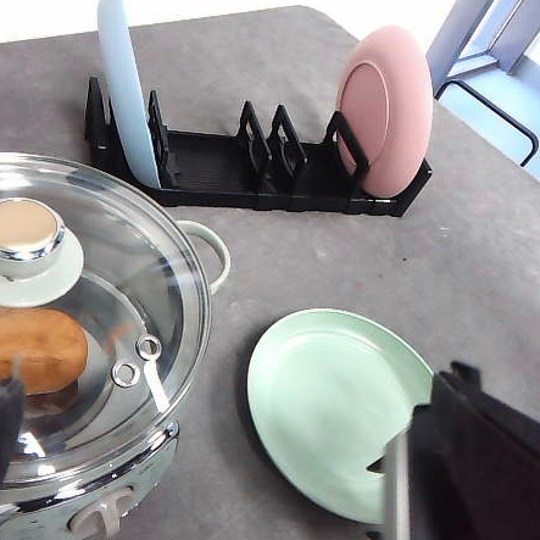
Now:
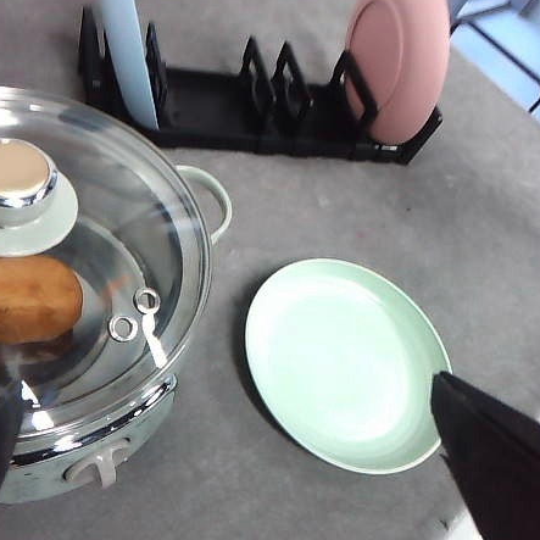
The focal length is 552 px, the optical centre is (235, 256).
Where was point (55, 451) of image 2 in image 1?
[59, 498]
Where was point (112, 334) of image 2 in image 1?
[116, 381]
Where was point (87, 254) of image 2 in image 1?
[92, 307]
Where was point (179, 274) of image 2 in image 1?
[180, 323]
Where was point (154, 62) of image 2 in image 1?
[156, 127]
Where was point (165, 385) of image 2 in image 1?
[167, 432]
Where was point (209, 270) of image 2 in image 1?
[208, 318]
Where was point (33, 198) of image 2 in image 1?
[42, 251]
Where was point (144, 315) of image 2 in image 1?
[146, 361]
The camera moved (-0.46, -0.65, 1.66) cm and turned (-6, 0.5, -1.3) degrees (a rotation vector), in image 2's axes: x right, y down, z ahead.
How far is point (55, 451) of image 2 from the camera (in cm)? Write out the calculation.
Same point in image 1: (59, 498)
Lens distortion: small
Corrected for the turn = (59, 498) rotated by (6, -0.5, 1.3) degrees = (56, 429)
Parallax in y = 429 − 451 = -22 px
Pixels from centre = 429 − 256 = 173 px
Depth = (focal length × move down − pixels from centre × move ahead) / parallax = (552 × (-0.65) − 173 × 1.66) / (-22) = (-358.8 − 287.18) / (-22) = -645.98 / (-22) = 29.4 cm
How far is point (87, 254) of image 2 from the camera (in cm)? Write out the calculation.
Same point in image 1: (92, 307)
Lens distortion: small
Corrected for the turn = (92, 307) rotated by (6, -0.5, 1.3) degrees = (87, 246)
Parallax in y = 246 − 254 = -8 px, too small to triangulate
Estimated depth ≈ 45.7 cm
